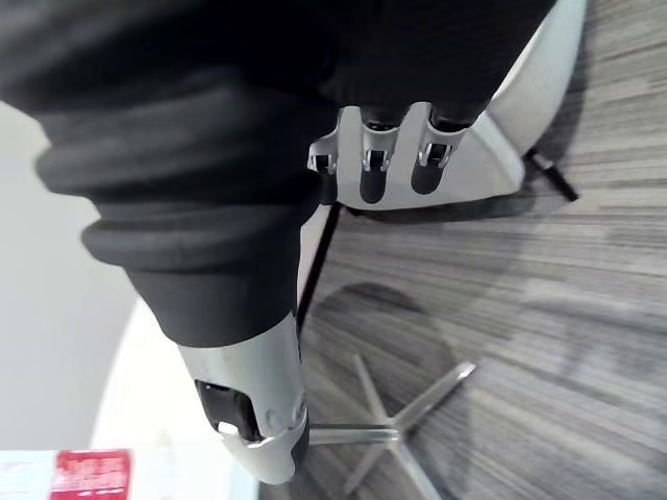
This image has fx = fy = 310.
Do you think the point at column 637, row 463 or the point at column 102, row 107 is closer to the camera?

Pretty sure it's the point at column 102, row 107.

Check which of the point at column 442, row 68 and the point at column 540, row 343 is farther from the camera.

My answer is the point at column 540, row 343.

how far is the point at column 442, row 68 from the point at column 549, row 238 in real life
[mm]

Around 645 mm.

Calculate the distance from the point at column 431, row 56 to the point at column 102, row 107. [mm]

approx 59 mm

What's the 3D distance the point at column 540, row 343 to the point at column 334, row 333, in mm?

My estimate is 563 mm.

How far back from the lens is the point at column 431, row 56, in mm?

About 62 mm.

If you measured from the camera, would the point at column 549, row 238 or the point at column 334, row 333 be closer?

The point at column 549, row 238 is the nearer one.

